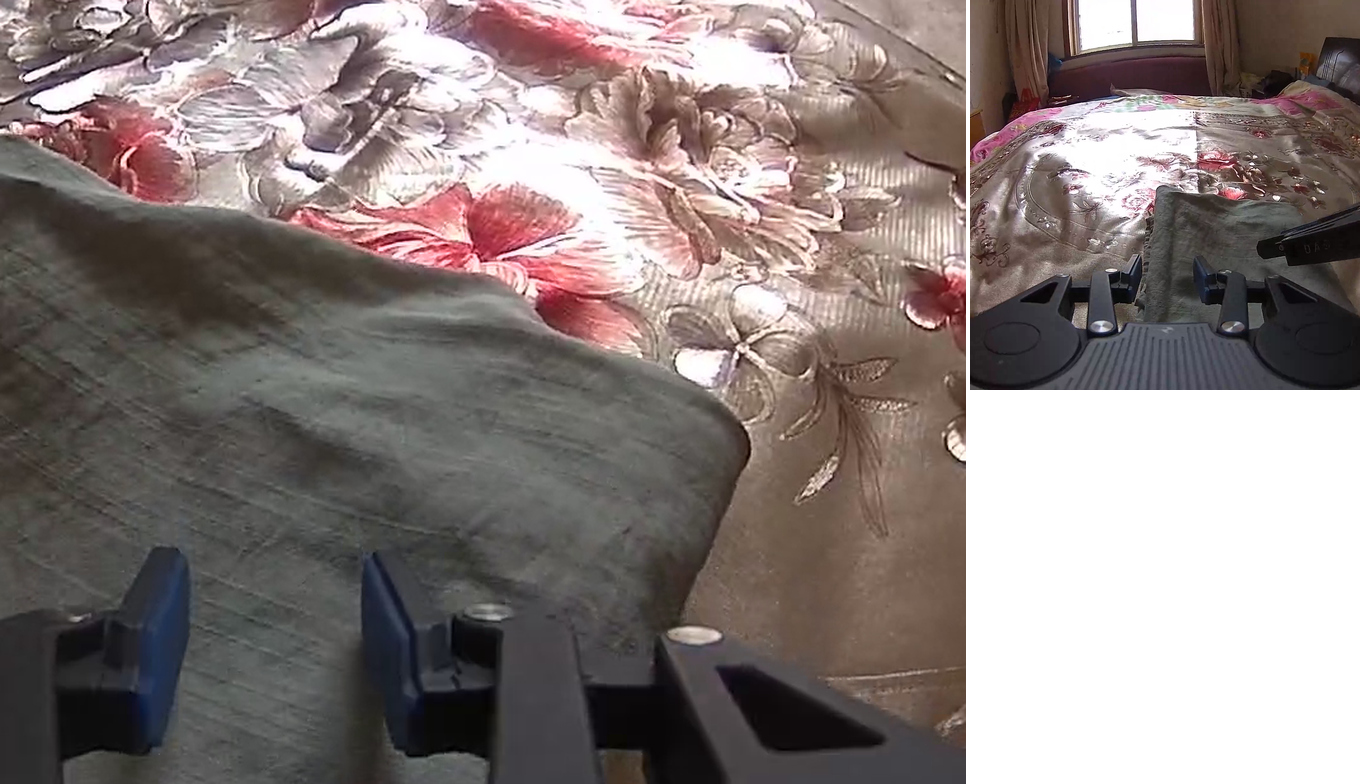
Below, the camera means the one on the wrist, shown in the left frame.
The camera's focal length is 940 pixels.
Question: Please verify whether the lens is less than 0.6 meters from pixel (697, 120).
Answer: yes

Question: Please verify whether the lens is less than 0.1 meters from pixel (753, 365).
Answer: no

Question: Please verify whether the lens is less than 0.8 meters from pixel (362, 5).
Answer: yes

Question: Please verify whether the lens is less than 0.08 meters from pixel (193, 388).
Answer: no

